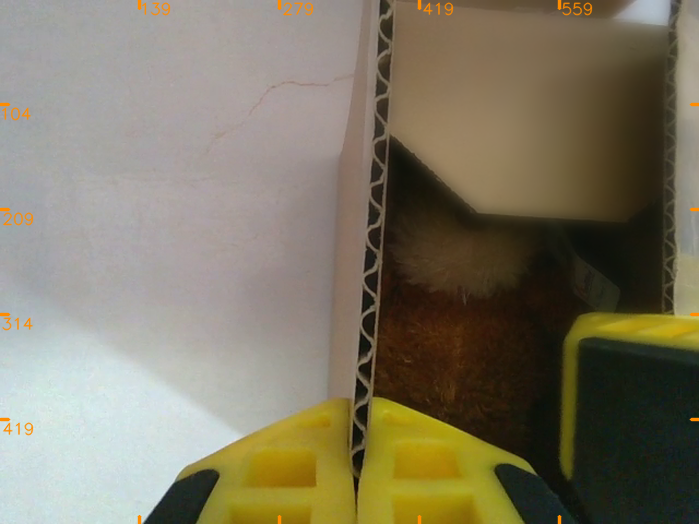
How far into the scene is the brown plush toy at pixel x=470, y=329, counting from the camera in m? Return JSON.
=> {"estimate_m": 0.212}
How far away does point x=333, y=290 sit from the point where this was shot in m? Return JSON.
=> {"estimate_m": 0.294}
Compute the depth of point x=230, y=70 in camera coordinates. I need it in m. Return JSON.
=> {"estimate_m": 0.289}
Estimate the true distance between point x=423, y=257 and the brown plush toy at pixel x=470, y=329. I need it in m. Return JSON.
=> {"estimate_m": 0.042}
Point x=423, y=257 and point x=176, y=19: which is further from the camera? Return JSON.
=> {"estimate": "point x=176, y=19"}
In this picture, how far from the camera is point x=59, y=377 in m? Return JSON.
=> {"estimate_m": 0.260}
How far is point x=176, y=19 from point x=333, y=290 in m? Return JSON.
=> {"estimate_m": 0.210}
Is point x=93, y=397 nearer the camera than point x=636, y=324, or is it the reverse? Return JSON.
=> {"estimate": "point x=636, y=324"}
